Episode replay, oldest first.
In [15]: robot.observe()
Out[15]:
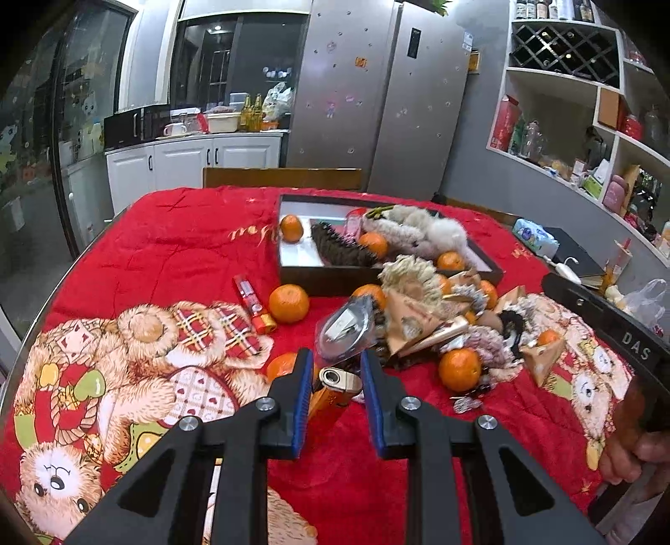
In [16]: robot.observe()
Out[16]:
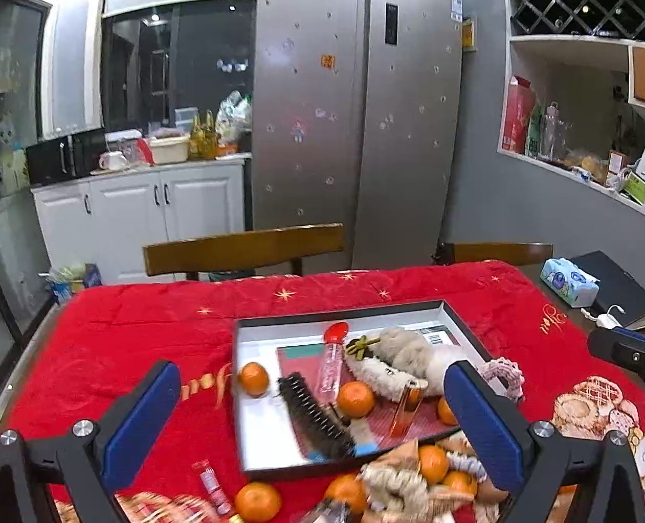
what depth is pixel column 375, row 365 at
Estimated at 320 millimetres.
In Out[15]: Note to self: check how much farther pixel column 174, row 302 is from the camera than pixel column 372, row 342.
Roughly 39 millimetres.
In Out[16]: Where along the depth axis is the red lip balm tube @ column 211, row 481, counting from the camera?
It's 220 millimetres away.
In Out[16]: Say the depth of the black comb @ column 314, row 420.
About 267 millimetres.
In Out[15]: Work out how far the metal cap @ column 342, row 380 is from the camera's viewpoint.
109 millimetres or so.
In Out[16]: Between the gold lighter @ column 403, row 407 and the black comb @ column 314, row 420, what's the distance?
About 85 millimetres apart.
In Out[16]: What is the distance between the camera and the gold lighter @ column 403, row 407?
Looks like 265 millimetres.
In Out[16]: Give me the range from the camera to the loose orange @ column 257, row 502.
Close to 199 millimetres.
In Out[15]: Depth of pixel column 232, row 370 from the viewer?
The depth is 186 millimetres.
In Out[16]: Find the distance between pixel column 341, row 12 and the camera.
Maybe 925 millimetres.
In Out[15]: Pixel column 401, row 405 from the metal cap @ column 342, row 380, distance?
Straight line: 38 millimetres.
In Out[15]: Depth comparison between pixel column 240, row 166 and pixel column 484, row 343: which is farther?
The more distant is pixel column 240, row 166.
